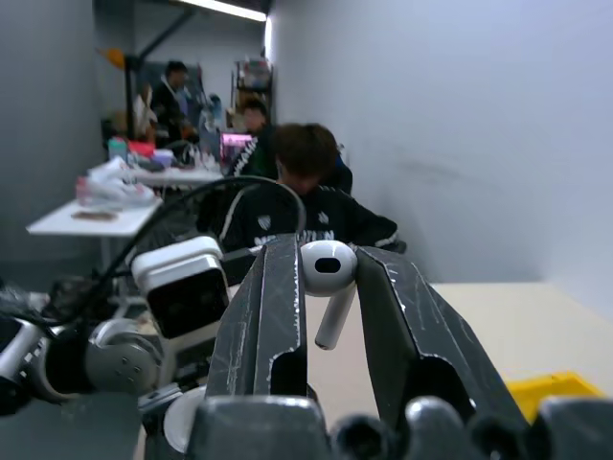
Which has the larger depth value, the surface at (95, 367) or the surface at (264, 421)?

the surface at (95, 367)

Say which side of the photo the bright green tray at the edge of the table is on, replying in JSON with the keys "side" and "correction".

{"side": "right", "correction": "The tray-like item is yellow, not green."}

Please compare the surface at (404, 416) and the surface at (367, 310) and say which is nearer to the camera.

the surface at (404, 416)

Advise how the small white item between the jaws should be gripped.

Gently, without squeezing too hard

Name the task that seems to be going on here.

A robot gripper picking up or placing an earbud

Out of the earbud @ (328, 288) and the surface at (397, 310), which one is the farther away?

the earbud @ (328, 288)

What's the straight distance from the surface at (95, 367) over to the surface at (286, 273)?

about 282mm

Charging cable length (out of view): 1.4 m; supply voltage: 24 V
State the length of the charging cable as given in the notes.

1.4 m

